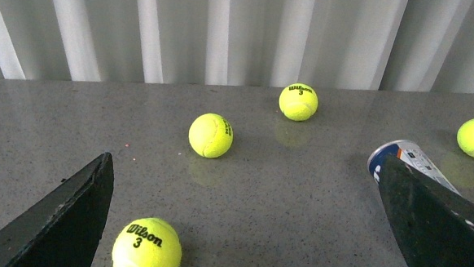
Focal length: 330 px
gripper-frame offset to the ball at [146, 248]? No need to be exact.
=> 7 cm left, 21 cm down and 12 cm forward.
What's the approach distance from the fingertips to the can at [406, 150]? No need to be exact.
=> 24 cm.
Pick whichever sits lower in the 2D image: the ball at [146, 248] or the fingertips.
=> The ball at [146, 248].
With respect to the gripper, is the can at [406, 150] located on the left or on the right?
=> Right.
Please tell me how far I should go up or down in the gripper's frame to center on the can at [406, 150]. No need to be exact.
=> 19 cm down.
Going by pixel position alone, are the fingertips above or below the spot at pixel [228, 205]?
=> Above.
